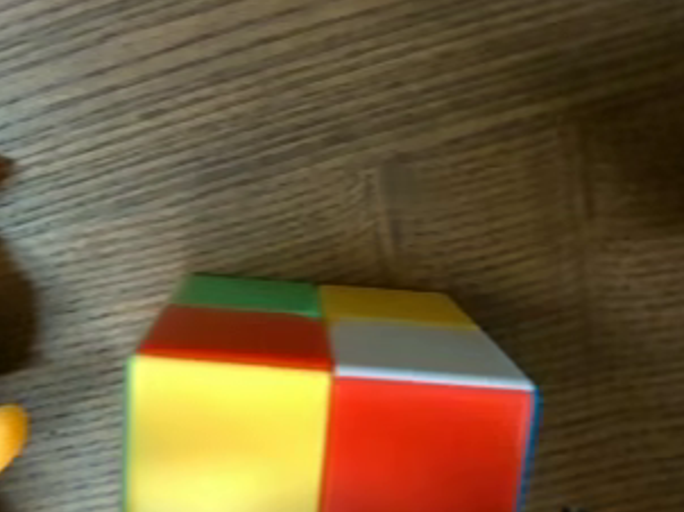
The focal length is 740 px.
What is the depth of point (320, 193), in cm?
13.4
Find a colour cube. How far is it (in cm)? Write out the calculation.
Pixel: (329, 402)
Edge pixels: (125, 483), (522, 483)
Apparent size = 522 - 125 = 397 px
Physical size ≈ 4.9 cm
Depth = focal length × physical size / apparent size = 740 × 4.9 / 397 = 9.1 cm
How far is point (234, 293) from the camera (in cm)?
12.2
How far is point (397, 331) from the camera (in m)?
0.106
